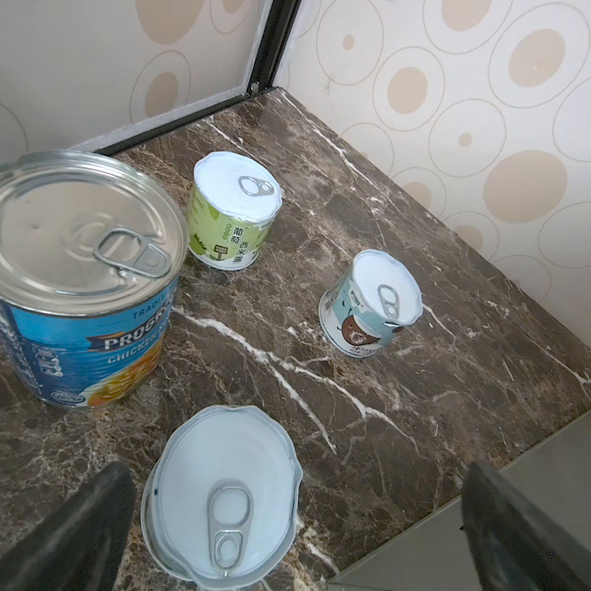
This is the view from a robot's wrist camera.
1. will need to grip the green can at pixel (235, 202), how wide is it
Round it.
About 7 cm.
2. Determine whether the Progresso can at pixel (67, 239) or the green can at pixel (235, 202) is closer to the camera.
The Progresso can.
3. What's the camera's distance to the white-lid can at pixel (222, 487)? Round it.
About 16 cm.
